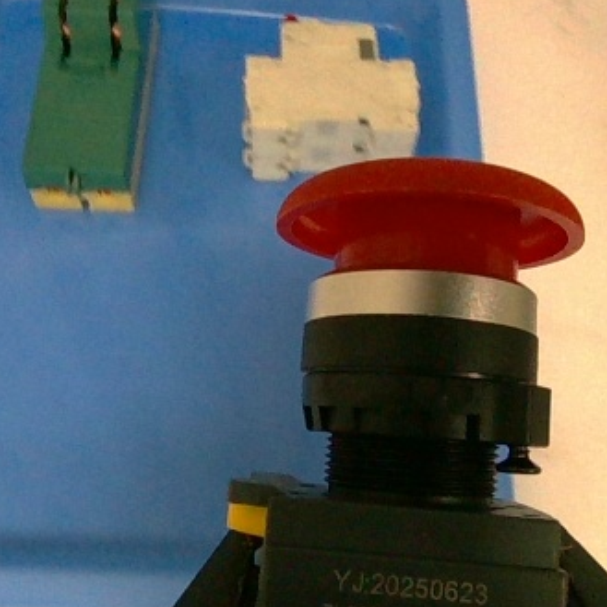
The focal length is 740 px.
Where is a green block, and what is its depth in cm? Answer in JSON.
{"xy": [89, 89], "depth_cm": 31.8}
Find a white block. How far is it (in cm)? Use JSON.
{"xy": [333, 102], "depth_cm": 31.7}
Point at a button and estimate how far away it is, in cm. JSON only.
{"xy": [427, 224], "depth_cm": 8.3}
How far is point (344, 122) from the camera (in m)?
0.314
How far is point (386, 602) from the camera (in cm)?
7.4
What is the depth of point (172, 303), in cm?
30.9
